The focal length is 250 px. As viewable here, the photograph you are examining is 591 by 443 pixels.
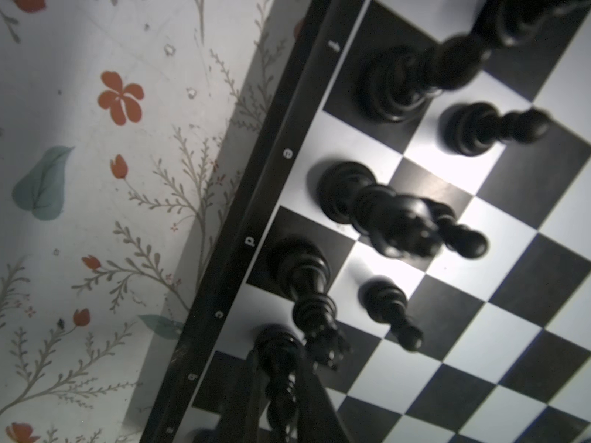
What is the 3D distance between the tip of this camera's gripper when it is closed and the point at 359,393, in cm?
5.0

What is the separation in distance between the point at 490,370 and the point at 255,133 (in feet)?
0.475

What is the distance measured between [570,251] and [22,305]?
0.234 m

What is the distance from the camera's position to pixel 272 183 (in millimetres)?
85

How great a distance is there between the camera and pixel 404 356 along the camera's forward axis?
11.4cm

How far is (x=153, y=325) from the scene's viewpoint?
0.113 metres

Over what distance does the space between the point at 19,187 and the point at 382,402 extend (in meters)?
0.178

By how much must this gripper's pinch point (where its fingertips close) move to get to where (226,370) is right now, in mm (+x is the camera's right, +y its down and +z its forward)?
(-21, 9, 11)

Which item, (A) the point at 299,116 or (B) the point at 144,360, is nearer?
(A) the point at 299,116

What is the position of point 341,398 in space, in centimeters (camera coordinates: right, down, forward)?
(2.1, 7.7, 11.7)

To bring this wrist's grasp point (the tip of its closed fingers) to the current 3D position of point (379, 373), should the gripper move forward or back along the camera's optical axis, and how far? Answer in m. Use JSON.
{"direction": "forward", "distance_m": 0.021}

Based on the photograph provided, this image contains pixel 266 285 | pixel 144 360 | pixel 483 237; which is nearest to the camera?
pixel 483 237

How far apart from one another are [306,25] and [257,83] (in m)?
0.025

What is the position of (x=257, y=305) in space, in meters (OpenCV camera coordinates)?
(-0.015, 0.031, 0.098)

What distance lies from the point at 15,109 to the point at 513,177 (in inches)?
7.17

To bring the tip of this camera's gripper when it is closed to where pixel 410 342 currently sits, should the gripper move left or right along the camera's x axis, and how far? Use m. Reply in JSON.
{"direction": "right", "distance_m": 0.045}

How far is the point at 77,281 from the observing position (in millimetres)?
102

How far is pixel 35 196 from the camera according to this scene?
0.299 ft

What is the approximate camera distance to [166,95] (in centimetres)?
8.8

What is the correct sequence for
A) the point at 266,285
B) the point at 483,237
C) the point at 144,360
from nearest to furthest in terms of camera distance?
1. the point at 483,237
2. the point at 266,285
3. the point at 144,360

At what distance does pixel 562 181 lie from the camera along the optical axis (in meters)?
0.099

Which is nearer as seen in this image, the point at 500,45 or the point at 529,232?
the point at 500,45

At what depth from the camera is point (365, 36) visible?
0.251 feet

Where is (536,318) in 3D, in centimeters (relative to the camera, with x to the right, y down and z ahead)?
(10.4, 3.9, 11.6)

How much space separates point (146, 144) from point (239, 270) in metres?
0.058

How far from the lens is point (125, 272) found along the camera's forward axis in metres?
0.104

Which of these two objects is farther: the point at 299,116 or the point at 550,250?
the point at 550,250
